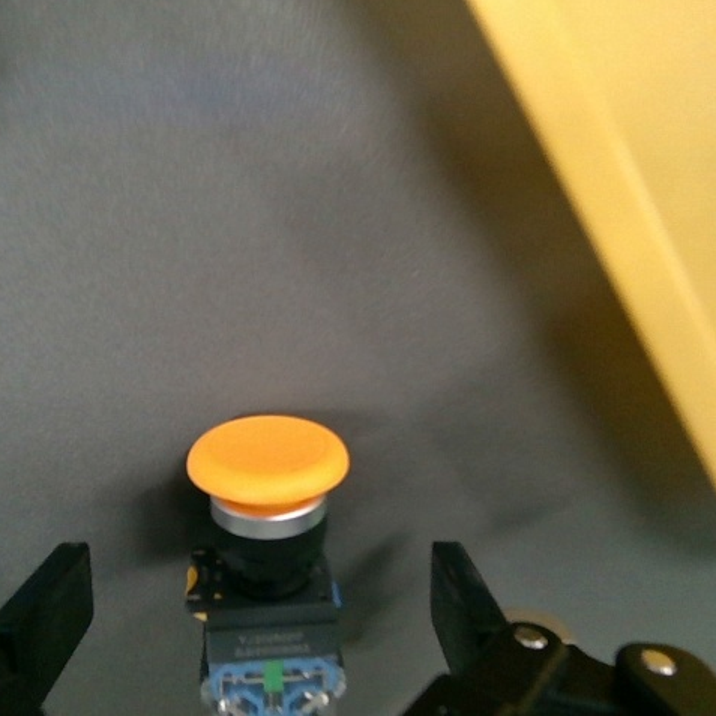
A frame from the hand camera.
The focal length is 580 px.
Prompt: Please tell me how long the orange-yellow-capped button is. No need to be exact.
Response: It's 4 cm long.

